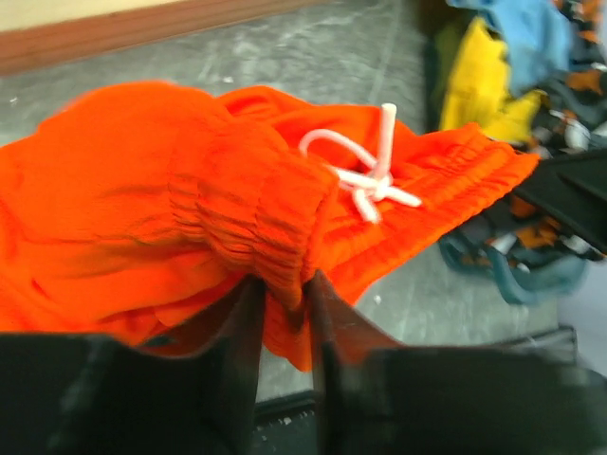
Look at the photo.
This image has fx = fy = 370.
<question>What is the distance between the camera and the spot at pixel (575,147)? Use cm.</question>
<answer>Looking through the camera, the spot at pixel (575,147) is about 32.6cm away.</answer>
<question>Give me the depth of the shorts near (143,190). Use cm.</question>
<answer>The distance from the camera to the shorts near (143,190) is 15.1cm.</answer>
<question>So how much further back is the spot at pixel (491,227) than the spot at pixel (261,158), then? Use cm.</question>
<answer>Along the optical axis, the spot at pixel (491,227) lies beyond the spot at pixel (261,158) by 20.6cm.</answer>
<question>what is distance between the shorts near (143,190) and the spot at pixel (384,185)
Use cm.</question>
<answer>The straight-line distance between the shorts near (143,190) and the spot at pixel (384,185) is 11.3cm.</answer>
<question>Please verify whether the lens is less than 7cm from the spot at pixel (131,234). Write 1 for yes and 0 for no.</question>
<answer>0</answer>
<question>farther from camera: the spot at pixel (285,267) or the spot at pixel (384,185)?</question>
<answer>Comparing the spot at pixel (384,185) and the spot at pixel (285,267), the more distant object is the spot at pixel (384,185).</answer>
